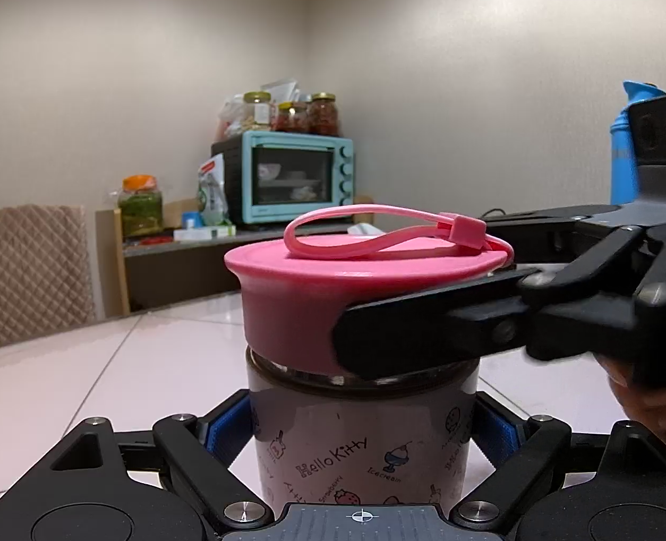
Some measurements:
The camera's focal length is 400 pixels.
### the depth at the turquoise toaster oven @ [296, 176]?
126.7 cm, roughly.

### Can you tell if the bottle @ [360, 444] is closer to the camera than the padded chair @ [25, 268]?
Yes.

### How far is the pale tiled table @ [94, 369] from me, looking through this camera?
Roughly 35.7 cm from the viewpoint.

### How far is point [429, 453] from where the picture was taken?
It's roughly 10.4 cm from the lens.

### Tell me the distance from the camera to point [326, 62].
Roughly 139.7 cm.

### How much extra depth does point [237, 22] have over point [509, 188]?
Around 20.7 cm, I think.

### Determine the additional camera distance of point [171, 318] over point [227, 410].
Around 41.6 cm, I think.

### What distance separates point [203, 233] from the camera?
Close to 102.6 cm.

